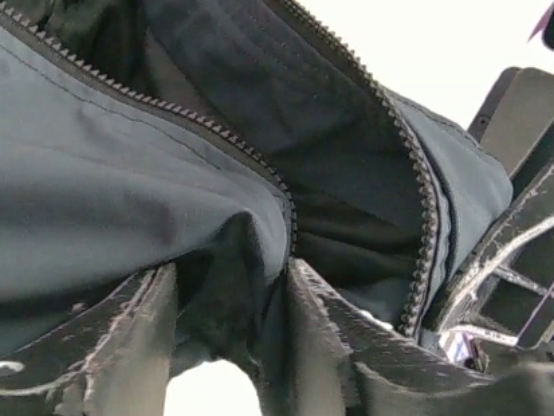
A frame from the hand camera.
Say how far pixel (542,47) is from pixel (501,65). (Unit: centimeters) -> 47.8
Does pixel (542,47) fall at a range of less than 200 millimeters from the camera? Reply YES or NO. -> NO.
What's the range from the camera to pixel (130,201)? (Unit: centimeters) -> 14.7
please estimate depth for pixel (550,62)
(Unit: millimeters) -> 237
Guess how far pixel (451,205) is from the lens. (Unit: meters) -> 0.157
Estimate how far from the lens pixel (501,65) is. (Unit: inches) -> 26.7
